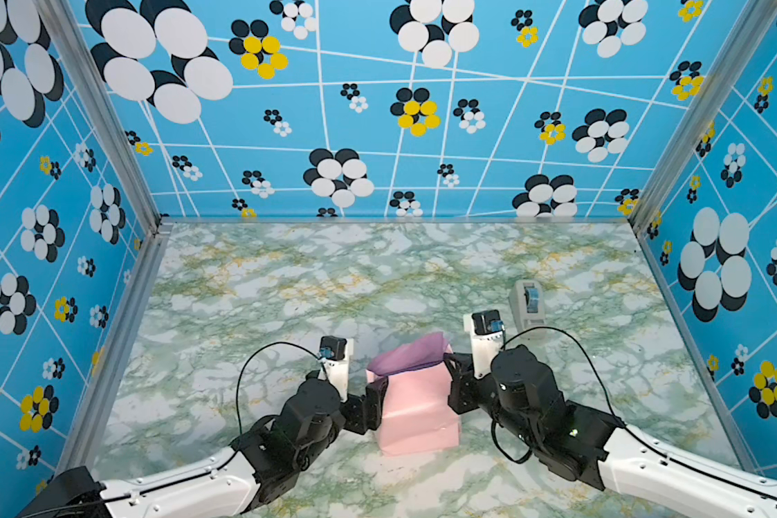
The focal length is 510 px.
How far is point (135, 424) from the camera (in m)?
0.922
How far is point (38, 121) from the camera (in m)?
0.860
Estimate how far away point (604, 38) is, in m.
0.928
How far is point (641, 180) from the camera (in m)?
1.194
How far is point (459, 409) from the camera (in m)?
0.718
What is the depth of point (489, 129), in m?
1.088
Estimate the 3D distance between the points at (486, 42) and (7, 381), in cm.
98.7
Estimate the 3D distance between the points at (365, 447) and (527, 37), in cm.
79.5
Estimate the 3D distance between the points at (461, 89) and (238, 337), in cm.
66.6
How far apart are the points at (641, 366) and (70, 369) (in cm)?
108.4
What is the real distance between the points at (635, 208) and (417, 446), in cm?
80.7
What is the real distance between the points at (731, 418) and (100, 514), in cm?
105.5
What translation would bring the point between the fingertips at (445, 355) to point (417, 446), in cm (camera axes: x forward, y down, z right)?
5.5, 16.4, -3.8
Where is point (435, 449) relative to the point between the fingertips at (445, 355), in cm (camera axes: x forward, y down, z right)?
6.2, 17.3, -0.7
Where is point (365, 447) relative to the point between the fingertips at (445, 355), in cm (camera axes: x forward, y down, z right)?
7.9, 17.5, -12.7
